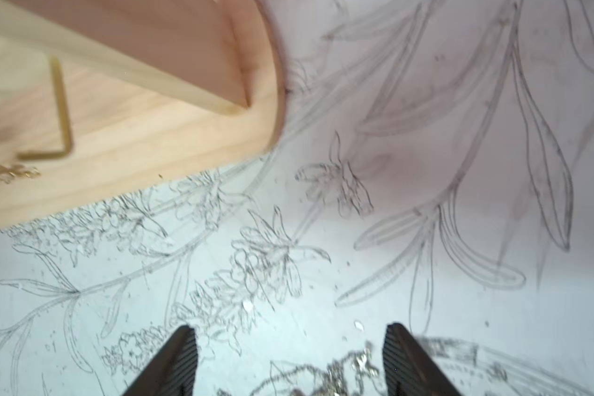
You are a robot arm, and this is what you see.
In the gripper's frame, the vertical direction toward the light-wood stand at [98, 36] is up.
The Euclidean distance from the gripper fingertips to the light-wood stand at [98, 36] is 0.095 m.
